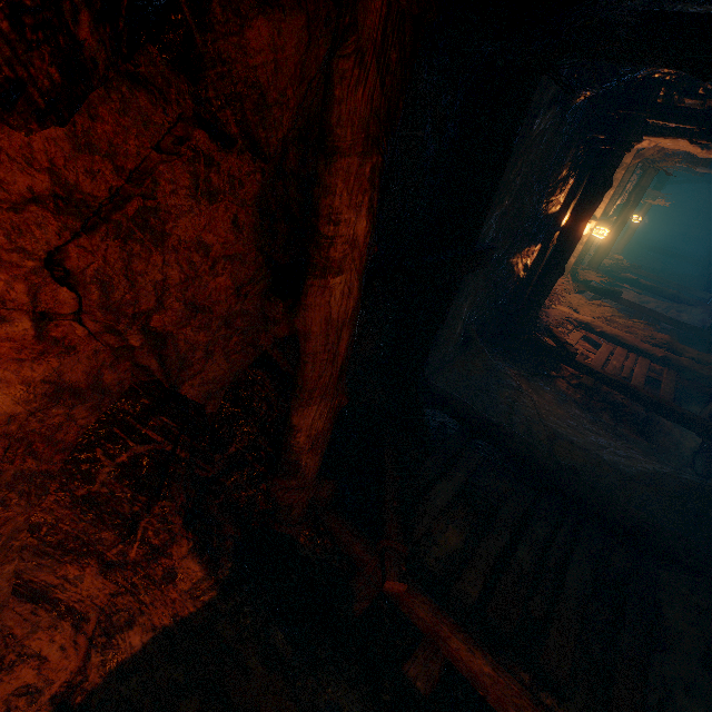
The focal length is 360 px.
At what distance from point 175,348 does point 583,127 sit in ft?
23.8

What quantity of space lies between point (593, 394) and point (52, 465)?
338 inches

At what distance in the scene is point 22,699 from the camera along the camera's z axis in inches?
90.6

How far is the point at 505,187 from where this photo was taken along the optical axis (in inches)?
194

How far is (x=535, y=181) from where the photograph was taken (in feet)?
19.0

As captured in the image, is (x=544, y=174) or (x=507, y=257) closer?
(x=544, y=174)

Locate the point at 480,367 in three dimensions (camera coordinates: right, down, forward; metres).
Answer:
(2.37, 0.22, 6.80)

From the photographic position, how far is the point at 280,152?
2070 millimetres

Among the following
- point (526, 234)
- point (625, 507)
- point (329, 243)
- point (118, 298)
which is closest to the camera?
point (329, 243)

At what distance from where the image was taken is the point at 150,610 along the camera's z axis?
103 inches

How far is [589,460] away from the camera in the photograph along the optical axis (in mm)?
5312

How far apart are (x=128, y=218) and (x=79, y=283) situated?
41 cm

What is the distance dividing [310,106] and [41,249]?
151 centimetres

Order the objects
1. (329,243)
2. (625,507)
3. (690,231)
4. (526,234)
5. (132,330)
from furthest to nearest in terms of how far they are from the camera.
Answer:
(690,231) → (526,234) → (625,507) → (132,330) → (329,243)

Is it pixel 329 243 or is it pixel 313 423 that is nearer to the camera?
pixel 329 243

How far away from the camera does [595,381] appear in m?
7.16

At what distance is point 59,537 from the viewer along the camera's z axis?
234cm

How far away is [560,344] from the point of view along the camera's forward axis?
7434 mm

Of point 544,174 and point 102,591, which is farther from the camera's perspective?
point 544,174

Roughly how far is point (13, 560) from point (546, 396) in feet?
24.1

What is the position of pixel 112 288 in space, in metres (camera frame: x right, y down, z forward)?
(-1.30, -0.36, 1.90)

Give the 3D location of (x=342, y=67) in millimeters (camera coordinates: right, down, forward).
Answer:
(-54, -1123, 1385)

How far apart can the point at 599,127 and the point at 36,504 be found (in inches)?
332
